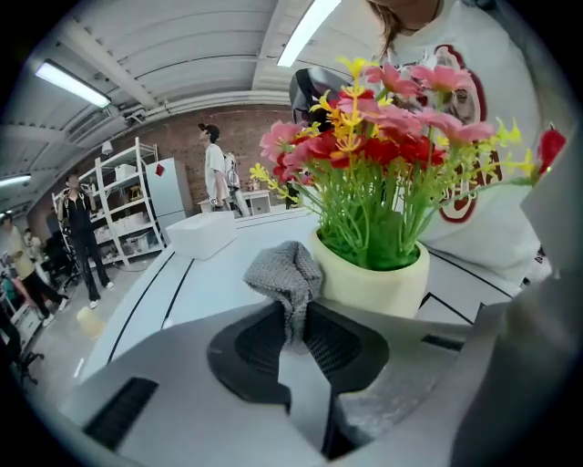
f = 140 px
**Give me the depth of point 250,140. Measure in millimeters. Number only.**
2437

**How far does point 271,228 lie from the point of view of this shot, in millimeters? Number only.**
392

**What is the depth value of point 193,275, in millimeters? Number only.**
211

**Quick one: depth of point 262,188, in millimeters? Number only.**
2927

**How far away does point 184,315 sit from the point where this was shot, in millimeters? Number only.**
134

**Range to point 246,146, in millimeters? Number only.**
2458

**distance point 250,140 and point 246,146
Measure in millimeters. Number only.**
154

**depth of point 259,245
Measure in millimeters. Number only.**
301

